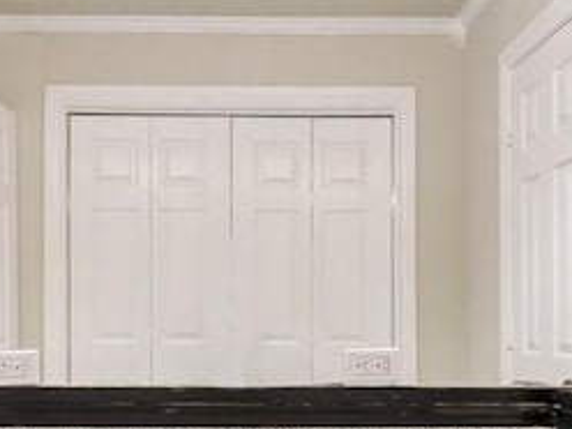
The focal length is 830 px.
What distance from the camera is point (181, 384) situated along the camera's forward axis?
172 centimetres

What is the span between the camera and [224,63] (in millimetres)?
1812

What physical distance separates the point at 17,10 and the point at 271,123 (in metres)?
0.61

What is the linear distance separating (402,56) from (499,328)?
62 centimetres

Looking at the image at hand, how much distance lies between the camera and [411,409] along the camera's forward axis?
1741mm

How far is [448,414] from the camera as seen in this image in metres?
1.75

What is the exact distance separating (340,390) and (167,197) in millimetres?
550

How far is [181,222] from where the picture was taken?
5.84ft

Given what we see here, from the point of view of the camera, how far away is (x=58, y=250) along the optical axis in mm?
1758

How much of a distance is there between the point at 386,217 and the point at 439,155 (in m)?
0.18

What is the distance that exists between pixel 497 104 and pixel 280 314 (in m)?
0.66

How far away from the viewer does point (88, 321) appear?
1.73 meters

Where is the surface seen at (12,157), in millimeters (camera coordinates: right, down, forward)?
(-595, -122, 1783)

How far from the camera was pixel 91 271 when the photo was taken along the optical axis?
69.0 inches

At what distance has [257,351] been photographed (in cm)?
175

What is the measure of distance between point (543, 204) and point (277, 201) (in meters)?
0.57

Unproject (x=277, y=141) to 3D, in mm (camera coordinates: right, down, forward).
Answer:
(-21, -155, 1826)

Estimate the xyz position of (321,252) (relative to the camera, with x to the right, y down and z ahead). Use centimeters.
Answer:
(7, 8, 180)
